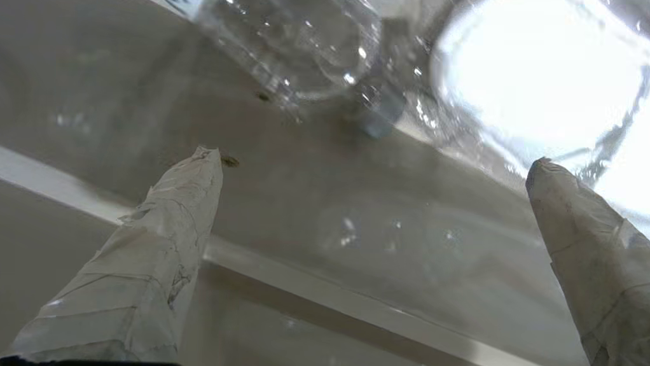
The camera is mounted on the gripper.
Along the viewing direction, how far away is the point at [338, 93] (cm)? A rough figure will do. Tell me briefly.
Seen from the camera, the point at [338, 93] lies at a depth of 23 cm.
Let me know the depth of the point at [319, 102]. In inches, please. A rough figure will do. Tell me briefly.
From the viewpoint of this photo, the point at [319, 102] is 9 in away.
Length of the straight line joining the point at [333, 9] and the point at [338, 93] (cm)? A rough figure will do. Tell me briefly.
The straight-line distance between the point at [333, 9] and the point at [338, 93] is 4 cm.
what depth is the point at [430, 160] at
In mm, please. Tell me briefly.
From the viewpoint of this photo, the point at [430, 160] is 257 mm away.
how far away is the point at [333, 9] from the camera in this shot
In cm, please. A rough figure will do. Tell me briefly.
The camera is separated from the point at [333, 9] by 20 cm.
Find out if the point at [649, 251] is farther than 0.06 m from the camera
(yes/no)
Yes.
